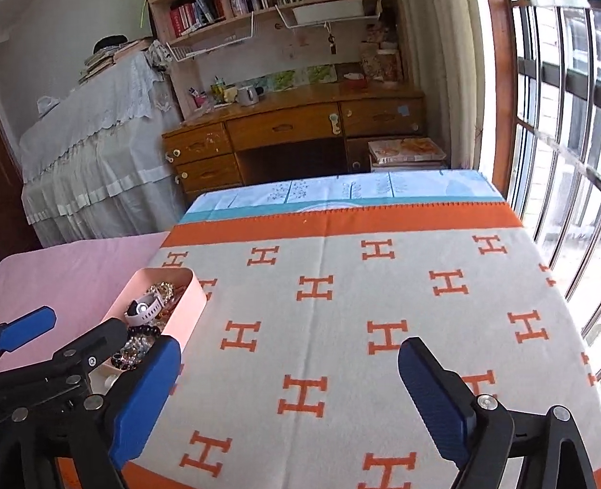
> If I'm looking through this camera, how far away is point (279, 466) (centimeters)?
22.0
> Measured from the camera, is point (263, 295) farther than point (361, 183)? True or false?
false
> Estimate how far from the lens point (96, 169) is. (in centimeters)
139.1
